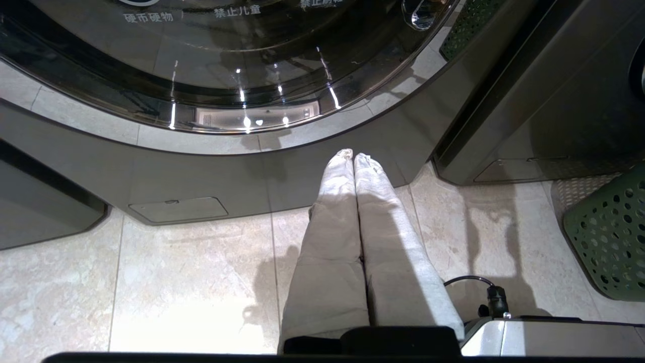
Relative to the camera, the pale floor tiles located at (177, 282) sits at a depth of 698 mm.
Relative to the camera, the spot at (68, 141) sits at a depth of 404 mm.
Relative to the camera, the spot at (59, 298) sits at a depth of 678 mm.
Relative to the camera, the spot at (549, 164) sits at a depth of 711 mm.
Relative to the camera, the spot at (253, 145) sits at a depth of 459 mm.
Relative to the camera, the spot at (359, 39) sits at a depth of 355 mm.
